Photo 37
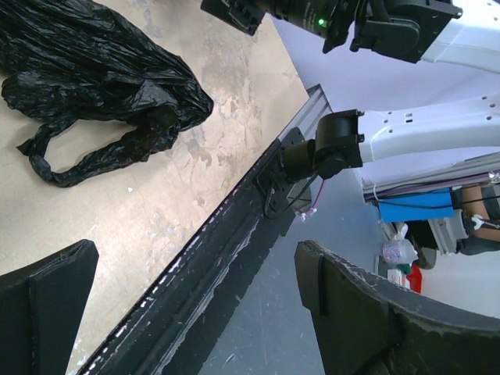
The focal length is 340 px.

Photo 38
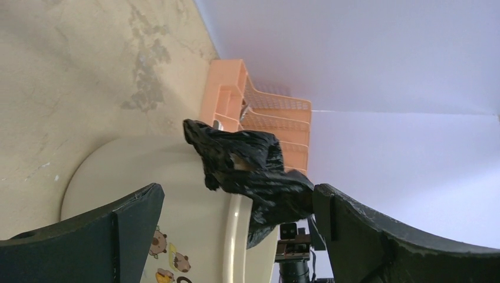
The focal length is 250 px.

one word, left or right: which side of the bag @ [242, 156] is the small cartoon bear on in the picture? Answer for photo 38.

left

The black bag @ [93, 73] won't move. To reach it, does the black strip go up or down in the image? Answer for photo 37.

up

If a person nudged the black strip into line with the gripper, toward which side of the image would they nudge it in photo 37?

right

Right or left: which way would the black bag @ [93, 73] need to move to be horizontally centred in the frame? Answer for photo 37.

right

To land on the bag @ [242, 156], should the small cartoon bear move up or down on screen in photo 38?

up

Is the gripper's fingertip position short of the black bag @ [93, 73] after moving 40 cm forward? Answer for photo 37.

nope

